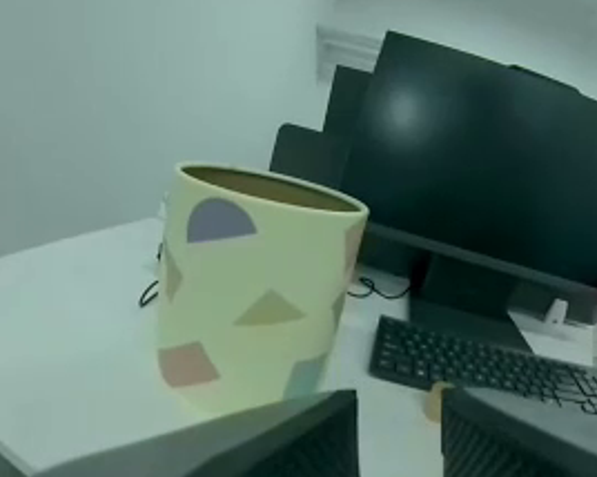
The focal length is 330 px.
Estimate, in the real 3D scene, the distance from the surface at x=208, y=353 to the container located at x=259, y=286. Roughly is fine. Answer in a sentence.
That's roughly 7 cm.

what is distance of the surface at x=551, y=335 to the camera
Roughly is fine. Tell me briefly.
Roughly 52 cm.

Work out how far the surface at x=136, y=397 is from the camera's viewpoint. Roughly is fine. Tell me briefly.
Looks like 27 cm.

